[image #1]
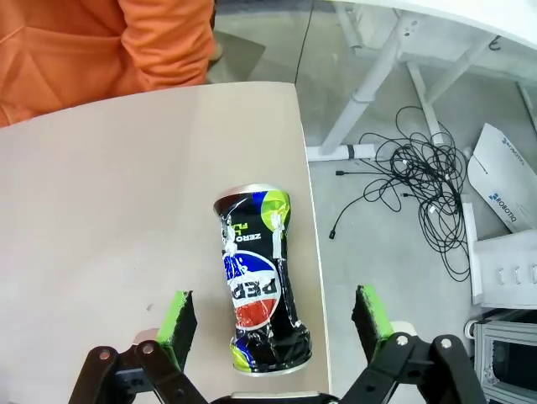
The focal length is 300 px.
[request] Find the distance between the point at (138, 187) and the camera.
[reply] 22.1 centimeters
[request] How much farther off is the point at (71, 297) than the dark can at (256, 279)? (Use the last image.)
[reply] 3.1 centimeters
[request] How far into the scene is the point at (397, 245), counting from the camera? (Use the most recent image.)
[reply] 110.5 centimeters
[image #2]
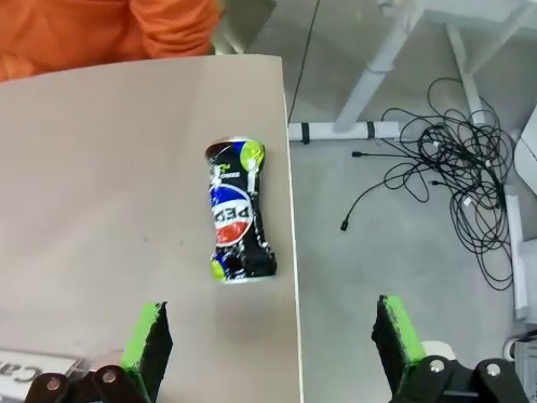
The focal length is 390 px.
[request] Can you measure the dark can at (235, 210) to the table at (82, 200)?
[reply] 15.2 centimeters
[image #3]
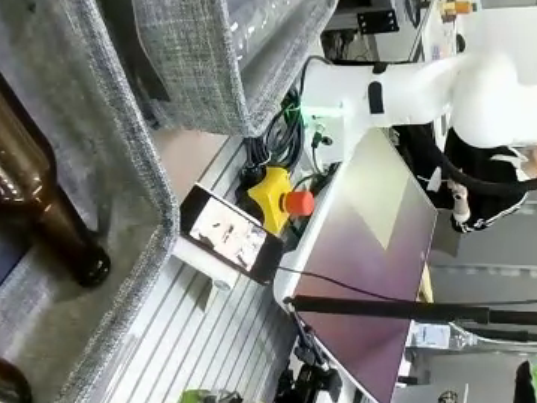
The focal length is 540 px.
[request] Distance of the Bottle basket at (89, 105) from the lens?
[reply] 31.0 centimeters
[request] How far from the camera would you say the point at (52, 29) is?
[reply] 28.2 centimeters
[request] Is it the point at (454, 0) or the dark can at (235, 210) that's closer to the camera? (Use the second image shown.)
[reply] the dark can at (235, 210)
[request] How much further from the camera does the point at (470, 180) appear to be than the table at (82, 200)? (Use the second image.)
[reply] 93.7 centimeters
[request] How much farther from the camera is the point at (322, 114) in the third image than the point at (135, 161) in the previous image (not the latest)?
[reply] 61.1 centimeters
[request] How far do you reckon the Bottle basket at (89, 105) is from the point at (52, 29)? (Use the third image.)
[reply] 5.1 centimeters
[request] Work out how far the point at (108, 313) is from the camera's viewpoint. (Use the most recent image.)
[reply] 28.9 centimeters
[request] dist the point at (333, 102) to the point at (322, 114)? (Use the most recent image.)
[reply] 3.0 centimeters
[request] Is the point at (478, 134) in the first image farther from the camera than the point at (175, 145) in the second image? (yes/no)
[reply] yes
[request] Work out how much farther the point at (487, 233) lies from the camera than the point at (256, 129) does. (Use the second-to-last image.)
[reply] 87.6 centimeters
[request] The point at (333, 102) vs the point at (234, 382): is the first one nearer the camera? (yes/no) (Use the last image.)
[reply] no
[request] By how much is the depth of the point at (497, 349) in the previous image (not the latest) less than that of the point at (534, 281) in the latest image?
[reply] 172.7 centimeters
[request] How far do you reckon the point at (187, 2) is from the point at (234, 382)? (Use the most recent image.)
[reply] 62.7 centimeters
